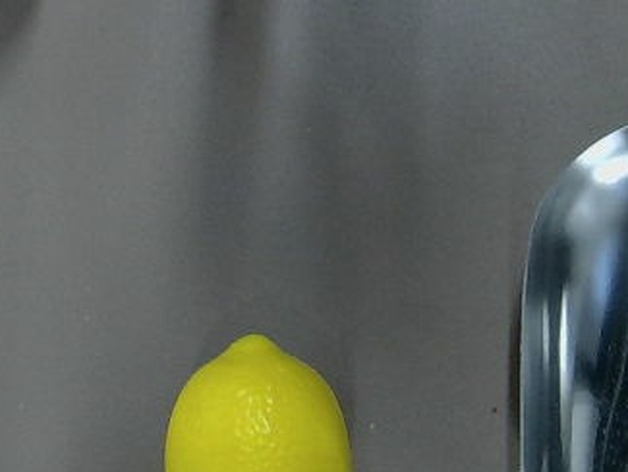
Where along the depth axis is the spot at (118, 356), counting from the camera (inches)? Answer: 13.9
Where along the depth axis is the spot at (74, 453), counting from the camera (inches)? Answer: 13.7
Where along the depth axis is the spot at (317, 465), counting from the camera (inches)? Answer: 11.3
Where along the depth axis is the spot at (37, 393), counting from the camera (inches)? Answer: 13.9
